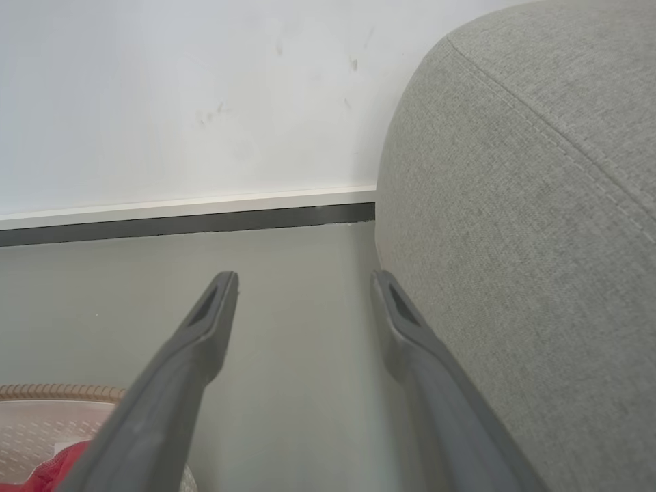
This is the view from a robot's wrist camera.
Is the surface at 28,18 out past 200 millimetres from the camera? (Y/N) Y
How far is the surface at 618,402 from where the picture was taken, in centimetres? 9.3 centimetres, roughly.
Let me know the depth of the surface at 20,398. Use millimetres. I'd estimate 242 millimetres.
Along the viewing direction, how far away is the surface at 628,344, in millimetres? It's 96 millimetres away.
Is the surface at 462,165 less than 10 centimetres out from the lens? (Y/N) N
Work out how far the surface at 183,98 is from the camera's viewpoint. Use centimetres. It's 43.1 centimetres away.
